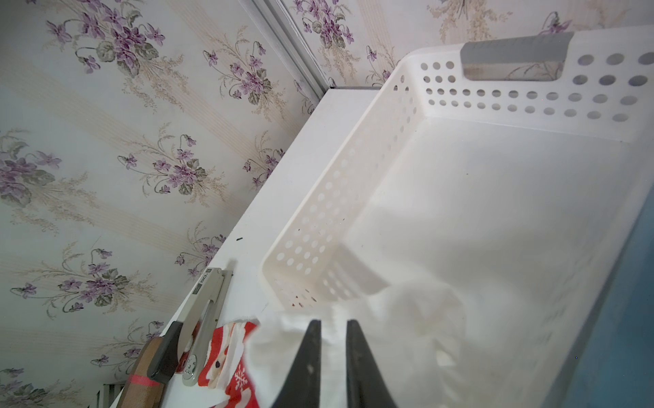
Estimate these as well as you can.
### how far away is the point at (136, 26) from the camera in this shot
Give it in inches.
13.3 inches

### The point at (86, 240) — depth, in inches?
14.8 inches

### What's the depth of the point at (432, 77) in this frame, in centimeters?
26.6 centimeters

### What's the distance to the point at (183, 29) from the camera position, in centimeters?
37.3 centimeters

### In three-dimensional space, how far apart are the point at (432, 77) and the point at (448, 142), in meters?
0.074 meters

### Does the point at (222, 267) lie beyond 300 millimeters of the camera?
Yes

